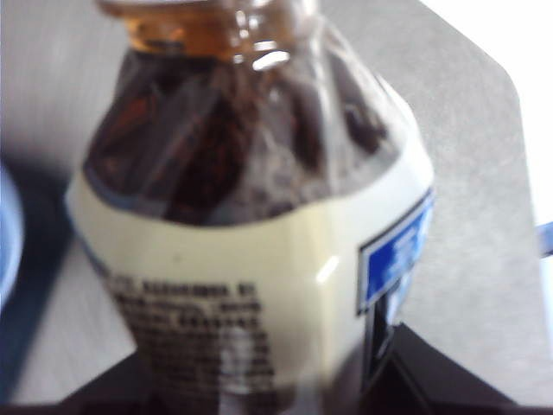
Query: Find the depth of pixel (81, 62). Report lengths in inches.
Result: 11.0 in
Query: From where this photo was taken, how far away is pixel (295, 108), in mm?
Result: 217 mm
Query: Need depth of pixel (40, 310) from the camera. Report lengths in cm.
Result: 22.7 cm
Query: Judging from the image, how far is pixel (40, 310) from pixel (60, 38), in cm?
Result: 18.6 cm
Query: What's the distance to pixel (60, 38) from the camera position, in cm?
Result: 27.6 cm
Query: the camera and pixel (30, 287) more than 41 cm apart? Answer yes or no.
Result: no
